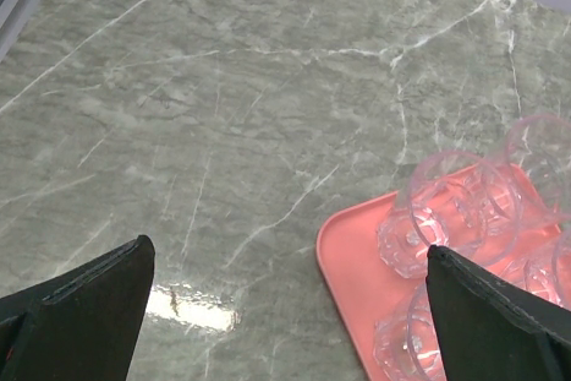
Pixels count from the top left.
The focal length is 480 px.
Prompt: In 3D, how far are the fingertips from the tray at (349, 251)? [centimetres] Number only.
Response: 24.6

